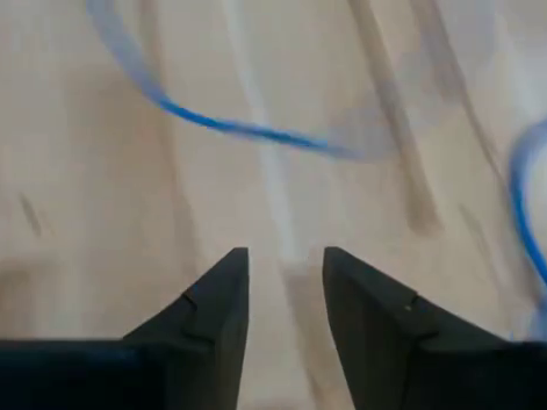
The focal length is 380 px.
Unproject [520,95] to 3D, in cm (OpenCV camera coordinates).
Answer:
(14.9, -6.6, 23.2)

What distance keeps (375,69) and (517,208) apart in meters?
0.110

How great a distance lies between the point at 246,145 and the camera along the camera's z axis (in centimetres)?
18.6

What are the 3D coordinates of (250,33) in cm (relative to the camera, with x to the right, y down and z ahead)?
(-1.3, -9.3, 20.1)

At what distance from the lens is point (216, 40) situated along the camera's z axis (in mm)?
195

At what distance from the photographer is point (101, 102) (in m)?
0.174

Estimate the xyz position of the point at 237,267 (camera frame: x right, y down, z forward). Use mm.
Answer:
(-9, 15, 88)

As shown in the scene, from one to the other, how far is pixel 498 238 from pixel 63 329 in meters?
0.217

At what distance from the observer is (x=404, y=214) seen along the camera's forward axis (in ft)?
0.645

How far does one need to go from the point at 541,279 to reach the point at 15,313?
255mm

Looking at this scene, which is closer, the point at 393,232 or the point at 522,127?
the point at 393,232

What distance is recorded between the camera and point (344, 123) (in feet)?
0.659

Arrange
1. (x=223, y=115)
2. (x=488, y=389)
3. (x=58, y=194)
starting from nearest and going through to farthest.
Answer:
(x=488, y=389) → (x=58, y=194) → (x=223, y=115)

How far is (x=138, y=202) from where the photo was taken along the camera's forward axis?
0.551 feet

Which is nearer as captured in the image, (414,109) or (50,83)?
(50,83)

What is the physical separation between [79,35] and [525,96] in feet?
0.838

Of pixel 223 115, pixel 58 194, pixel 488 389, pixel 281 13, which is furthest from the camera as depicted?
pixel 281 13

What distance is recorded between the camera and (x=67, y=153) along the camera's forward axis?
6.51 inches

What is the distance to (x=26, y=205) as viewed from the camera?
0.514 ft

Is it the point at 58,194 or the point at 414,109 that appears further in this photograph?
the point at 414,109

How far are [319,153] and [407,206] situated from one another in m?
0.053

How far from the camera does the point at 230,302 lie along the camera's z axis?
0.071m

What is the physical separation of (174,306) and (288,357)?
0.113 m
